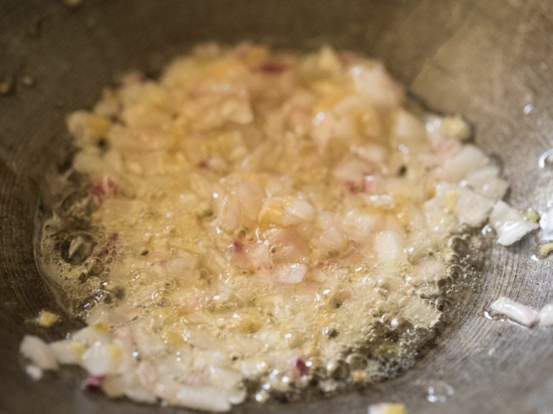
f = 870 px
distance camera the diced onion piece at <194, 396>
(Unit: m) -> 0.171
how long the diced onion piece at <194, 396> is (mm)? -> 15
